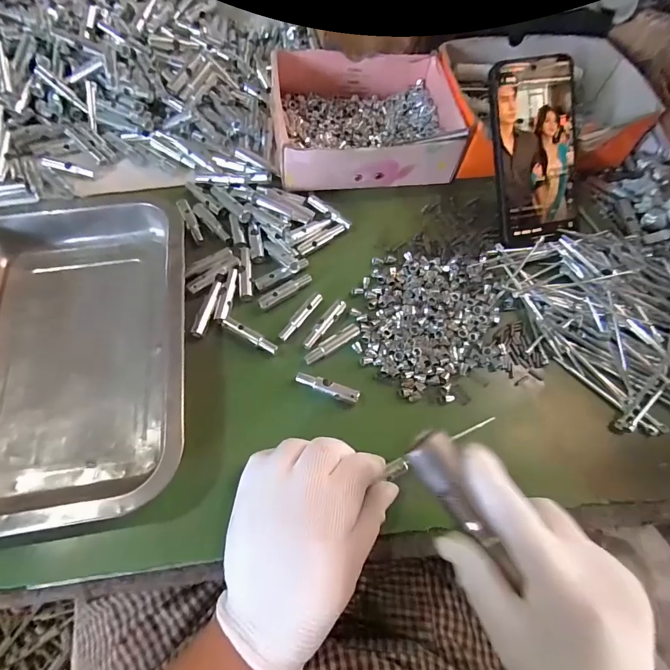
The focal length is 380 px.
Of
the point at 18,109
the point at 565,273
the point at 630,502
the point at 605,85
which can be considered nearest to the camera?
the point at 630,502

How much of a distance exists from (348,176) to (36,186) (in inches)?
11.80

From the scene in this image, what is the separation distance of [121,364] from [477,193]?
370 mm

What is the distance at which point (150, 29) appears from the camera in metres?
0.405

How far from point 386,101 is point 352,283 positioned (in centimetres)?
23.0

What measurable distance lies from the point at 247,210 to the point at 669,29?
495 millimetres

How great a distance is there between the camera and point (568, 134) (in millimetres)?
351

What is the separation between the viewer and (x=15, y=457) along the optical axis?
10.82 inches

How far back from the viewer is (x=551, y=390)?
594 mm

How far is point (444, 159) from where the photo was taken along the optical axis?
370 mm

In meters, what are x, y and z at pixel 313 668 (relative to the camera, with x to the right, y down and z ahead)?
(-0.018, 0.273, 0.314)

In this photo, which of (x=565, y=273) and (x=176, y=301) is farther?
(x=565, y=273)

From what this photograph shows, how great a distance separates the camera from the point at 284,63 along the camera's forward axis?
38.4 centimetres

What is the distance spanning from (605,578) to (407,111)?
42.7cm

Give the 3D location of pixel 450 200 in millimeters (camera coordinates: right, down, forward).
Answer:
(117, -136, 389)

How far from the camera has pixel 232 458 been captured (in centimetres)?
28.6

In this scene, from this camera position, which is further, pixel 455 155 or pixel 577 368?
pixel 455 155

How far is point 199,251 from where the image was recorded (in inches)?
13.85

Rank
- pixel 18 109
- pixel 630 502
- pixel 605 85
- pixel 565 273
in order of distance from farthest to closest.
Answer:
pixel 605 85 → pixel 18 109 → pixel 565 273 → pixel 630 502

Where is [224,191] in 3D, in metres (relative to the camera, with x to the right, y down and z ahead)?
(-0.106, -0.138, 0.369)

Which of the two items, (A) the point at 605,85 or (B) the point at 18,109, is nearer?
(B) the point at 18,109

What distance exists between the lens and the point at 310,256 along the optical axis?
355 millimetres

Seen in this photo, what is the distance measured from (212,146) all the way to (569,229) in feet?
1.198
